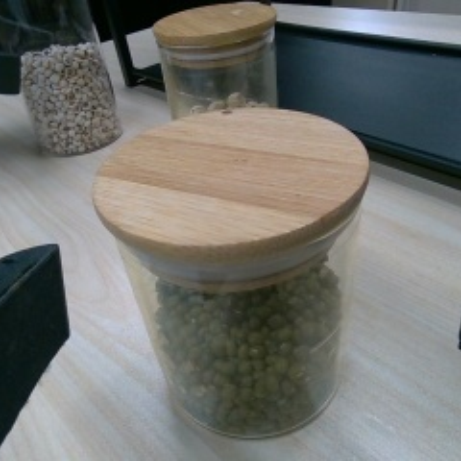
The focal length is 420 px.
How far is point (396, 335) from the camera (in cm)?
19.3
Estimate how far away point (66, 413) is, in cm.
18.1
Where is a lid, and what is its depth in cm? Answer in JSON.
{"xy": [233, 187], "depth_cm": 12.5}
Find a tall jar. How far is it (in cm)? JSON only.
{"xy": [43, 29], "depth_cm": 31.5}
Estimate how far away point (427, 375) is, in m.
0.176
